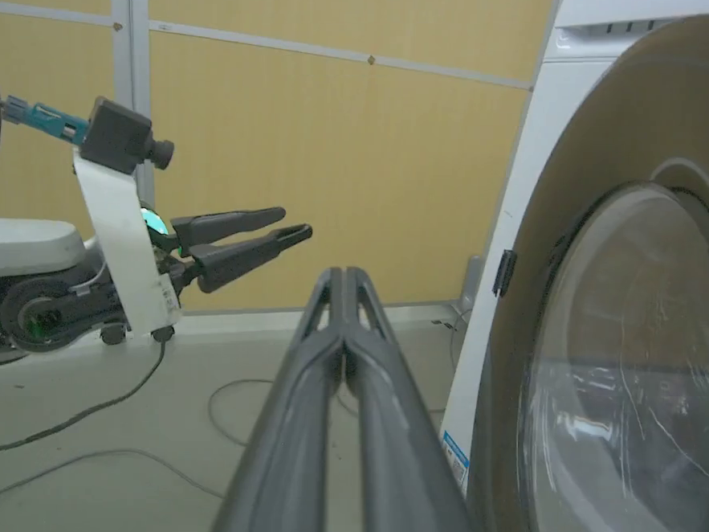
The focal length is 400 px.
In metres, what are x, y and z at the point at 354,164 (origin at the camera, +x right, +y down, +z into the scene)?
(-0.001, -0.281, 1.087)

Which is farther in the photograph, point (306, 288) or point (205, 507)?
point (306, 288)

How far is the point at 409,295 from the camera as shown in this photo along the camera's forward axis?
1.343 m

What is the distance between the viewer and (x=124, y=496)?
638 millimetres

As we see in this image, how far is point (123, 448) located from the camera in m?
0.725

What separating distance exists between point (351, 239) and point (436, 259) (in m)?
0.315

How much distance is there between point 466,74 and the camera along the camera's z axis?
3.560 feet

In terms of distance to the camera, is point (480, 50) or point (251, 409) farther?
point (480, 50)

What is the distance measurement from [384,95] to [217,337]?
2.646 feet

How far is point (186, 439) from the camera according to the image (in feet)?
2.521

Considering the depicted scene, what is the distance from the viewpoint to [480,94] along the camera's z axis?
112.1cm

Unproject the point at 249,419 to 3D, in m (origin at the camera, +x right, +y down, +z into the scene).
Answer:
(-0.227, 0.330, 0.843)

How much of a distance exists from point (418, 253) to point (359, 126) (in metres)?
0.447

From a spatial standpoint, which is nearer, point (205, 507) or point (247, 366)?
point (205, 507)

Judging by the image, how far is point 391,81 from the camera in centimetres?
102.9

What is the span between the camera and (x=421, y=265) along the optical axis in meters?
1.304

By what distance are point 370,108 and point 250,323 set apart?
0.696 metres

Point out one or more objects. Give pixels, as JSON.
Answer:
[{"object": "door", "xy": [653, 333]}]
